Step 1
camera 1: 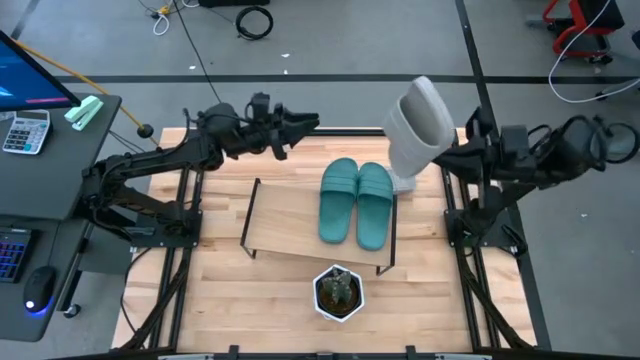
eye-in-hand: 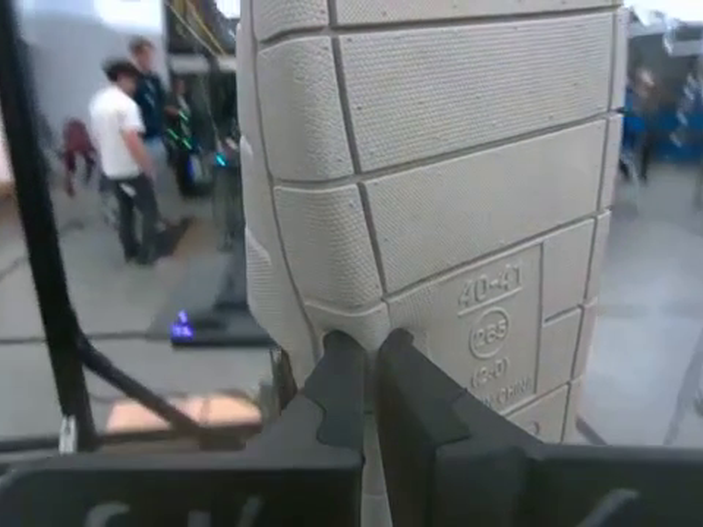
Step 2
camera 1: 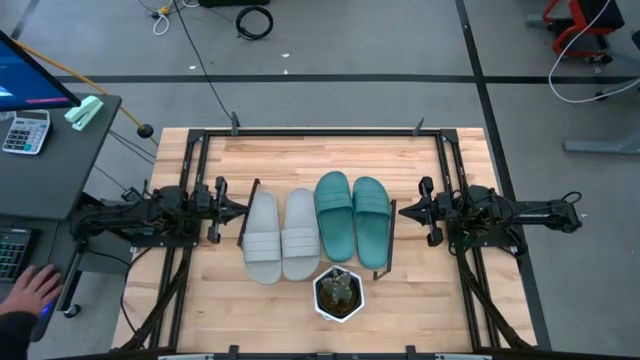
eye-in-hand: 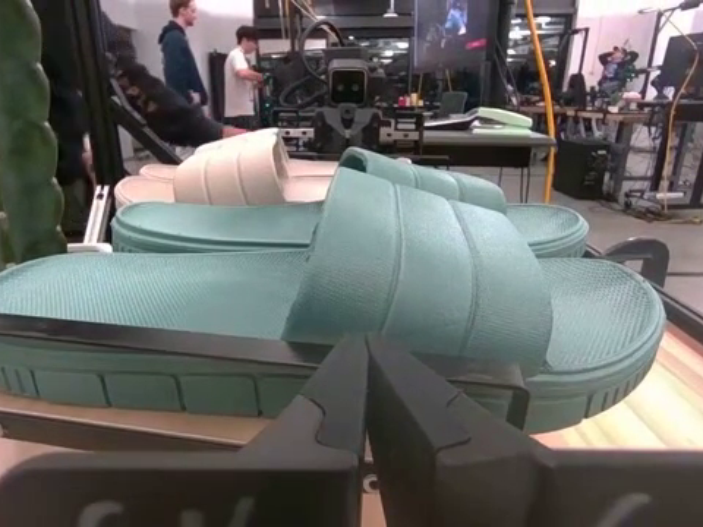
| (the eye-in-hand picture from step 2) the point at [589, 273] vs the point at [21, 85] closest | The point at [589, 273] |
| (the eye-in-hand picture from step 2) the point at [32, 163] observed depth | 26 cm |
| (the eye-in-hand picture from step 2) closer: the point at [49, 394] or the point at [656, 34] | The point at [49, 394] |
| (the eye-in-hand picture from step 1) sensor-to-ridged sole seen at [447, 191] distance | 11 cm |
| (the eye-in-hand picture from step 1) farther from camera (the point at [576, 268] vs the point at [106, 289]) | The point at [106, 289] |
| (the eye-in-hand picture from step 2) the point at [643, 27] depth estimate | 480 cm |
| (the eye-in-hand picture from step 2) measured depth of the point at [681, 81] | 414 cm |
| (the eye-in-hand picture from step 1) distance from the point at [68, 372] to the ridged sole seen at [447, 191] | 79 cm |
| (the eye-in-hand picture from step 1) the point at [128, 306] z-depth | 317 cm |
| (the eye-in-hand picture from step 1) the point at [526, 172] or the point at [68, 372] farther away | The point at [68, 372] |
